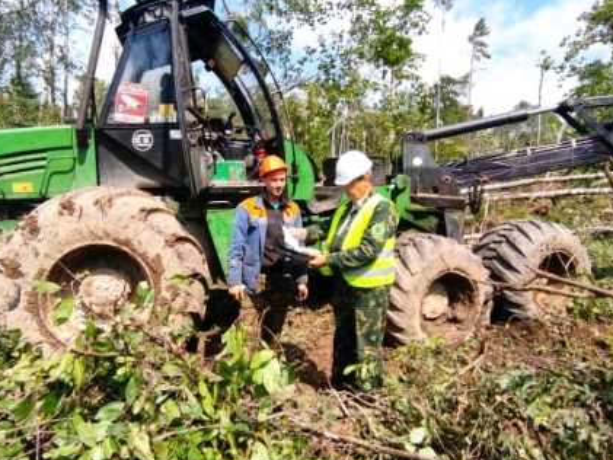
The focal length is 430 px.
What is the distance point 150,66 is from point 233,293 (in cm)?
201

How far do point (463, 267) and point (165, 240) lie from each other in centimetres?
240

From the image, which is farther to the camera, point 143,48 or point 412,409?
point 143,48

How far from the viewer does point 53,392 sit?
1721 millimetres

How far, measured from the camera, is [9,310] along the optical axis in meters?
2.66

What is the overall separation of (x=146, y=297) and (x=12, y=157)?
93.6 inches

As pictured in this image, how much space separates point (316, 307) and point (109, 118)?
110 inches

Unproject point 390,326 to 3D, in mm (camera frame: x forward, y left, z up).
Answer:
(3515, -645, -748)

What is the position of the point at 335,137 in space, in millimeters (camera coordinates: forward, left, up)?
(13707, -893, 3000)

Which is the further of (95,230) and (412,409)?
(95,230)

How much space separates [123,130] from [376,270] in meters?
2.29

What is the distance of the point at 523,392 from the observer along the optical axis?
198 centimetres

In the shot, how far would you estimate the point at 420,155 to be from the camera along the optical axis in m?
4.58

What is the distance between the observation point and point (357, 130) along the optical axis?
13805mm

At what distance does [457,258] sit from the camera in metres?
3.66

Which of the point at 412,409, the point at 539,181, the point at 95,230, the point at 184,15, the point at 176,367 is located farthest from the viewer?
the point at 539,181

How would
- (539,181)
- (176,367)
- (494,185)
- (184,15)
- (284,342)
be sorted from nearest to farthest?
(176,367)
(184,15)
(284,342)
(494,185)
(539,181)

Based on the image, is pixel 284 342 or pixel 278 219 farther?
pixel 284 342

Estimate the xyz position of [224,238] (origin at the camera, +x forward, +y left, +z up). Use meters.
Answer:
(3.53, 0.69, -0.06)

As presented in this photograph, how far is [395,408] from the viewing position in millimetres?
2302

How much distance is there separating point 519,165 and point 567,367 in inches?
131

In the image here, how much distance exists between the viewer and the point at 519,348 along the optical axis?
3.79 metres

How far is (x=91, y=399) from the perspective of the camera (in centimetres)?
180
